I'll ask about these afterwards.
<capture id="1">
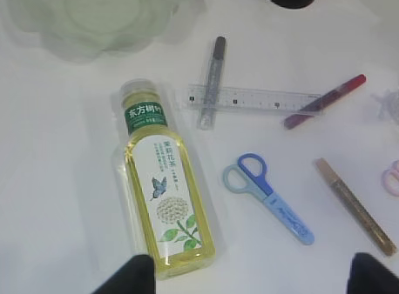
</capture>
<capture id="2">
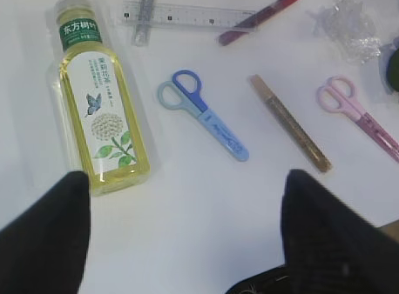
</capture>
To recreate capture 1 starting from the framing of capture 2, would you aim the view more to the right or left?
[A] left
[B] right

A

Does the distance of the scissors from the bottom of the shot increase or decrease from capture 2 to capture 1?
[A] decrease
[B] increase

A

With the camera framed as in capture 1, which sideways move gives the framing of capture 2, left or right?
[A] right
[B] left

A

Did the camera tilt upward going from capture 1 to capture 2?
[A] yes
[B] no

B

